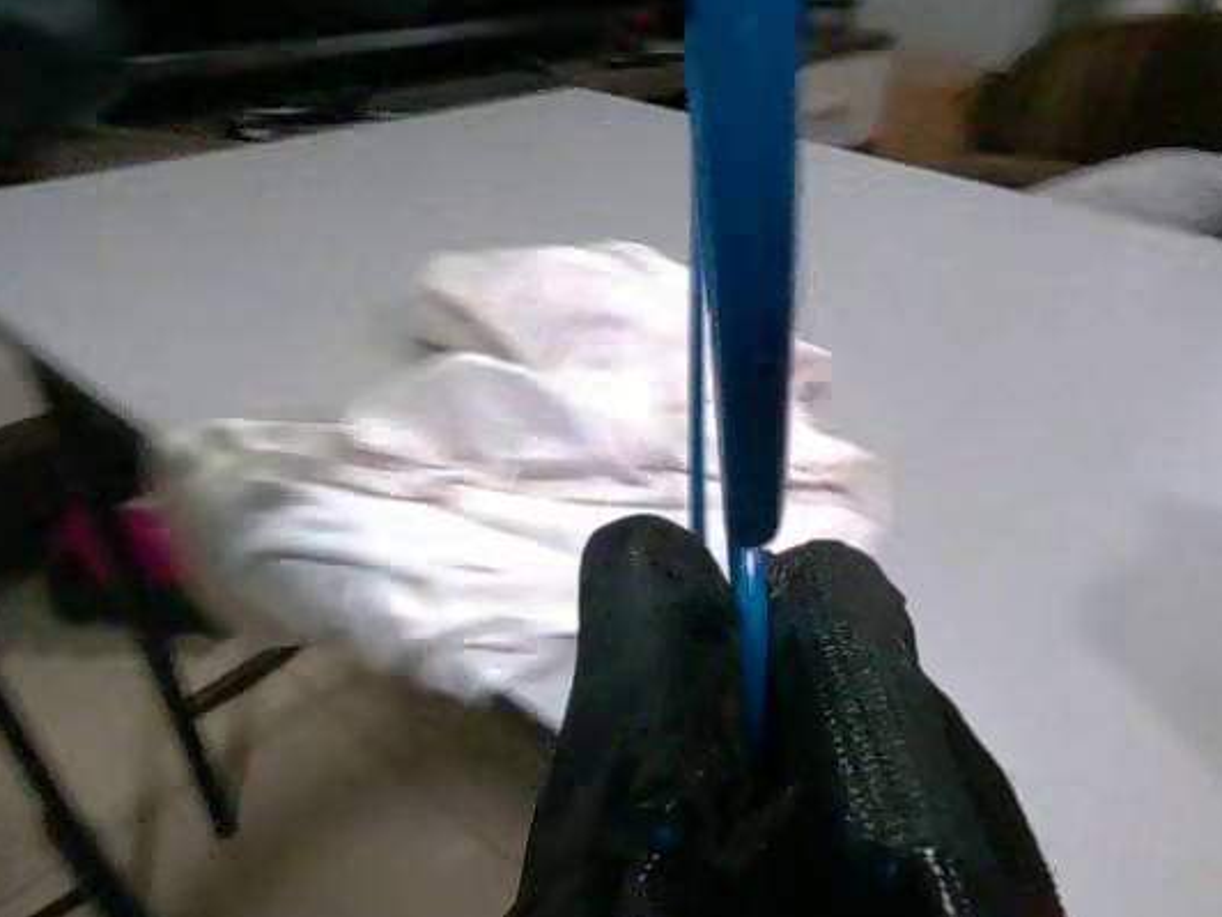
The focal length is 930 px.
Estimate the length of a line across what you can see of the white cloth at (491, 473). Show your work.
Physical size ≈ 19.6 cm
Edge pixels: (166, 494), (686, 462)
Size in the image = √((686 - 166)² + (494 - 462)²) = 521 px
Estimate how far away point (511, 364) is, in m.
0.369
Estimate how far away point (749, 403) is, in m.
0.068
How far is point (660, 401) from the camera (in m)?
0.394
